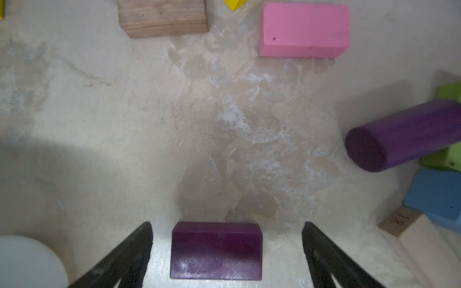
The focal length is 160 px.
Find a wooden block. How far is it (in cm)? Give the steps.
Location: (163, 18)
Edges: (118, 19), (207, 19)
Apparent size = 207 - 118 = 89 px
Real size ≈ 6.0 cm
Depth = focal length * real size / apparent size = 160 * 6.0 / 89 = 10.8 cm
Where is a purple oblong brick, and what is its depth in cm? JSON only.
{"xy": [216, 250], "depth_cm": 10.5}
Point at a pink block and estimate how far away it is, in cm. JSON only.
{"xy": [302, 30], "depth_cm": 11.1}
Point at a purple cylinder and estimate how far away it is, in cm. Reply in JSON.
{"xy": [403, 135], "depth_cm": 9.6}
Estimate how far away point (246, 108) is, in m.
0.124
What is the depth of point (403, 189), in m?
0.124
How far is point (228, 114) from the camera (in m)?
0.123
